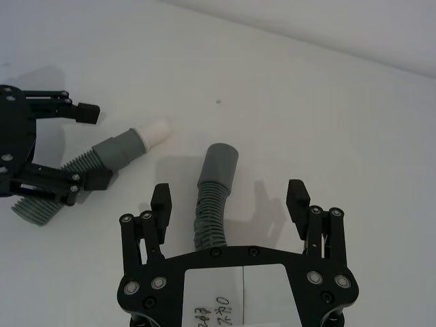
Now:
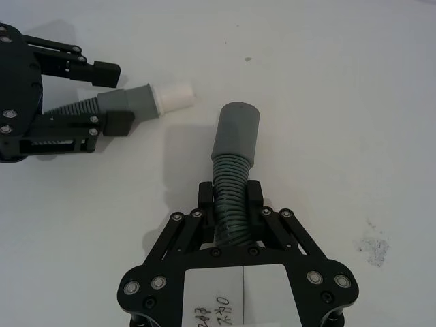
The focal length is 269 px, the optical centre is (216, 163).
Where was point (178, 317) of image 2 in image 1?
on the gripper
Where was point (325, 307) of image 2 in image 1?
on the gripper
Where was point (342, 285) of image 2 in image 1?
on the gripper
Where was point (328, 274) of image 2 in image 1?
on the gripper
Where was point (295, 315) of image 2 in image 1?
on the gripper
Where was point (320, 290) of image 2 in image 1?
on the gripper
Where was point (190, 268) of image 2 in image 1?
on the gripper
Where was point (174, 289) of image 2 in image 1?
on the gripper
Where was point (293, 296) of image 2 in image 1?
on the gripper
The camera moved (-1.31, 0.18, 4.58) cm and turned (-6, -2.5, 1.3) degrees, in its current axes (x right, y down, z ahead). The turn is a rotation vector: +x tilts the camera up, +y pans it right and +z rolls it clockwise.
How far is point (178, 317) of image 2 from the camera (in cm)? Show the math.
Same point in image 1: it moves with the camera, so can't triangulate
Estimated depth ≈ 9.3 cm
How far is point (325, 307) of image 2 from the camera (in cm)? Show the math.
Same point in image 1: it moves with the camera, so can't triangulate
Estimated depth ≈ 9.4 cm
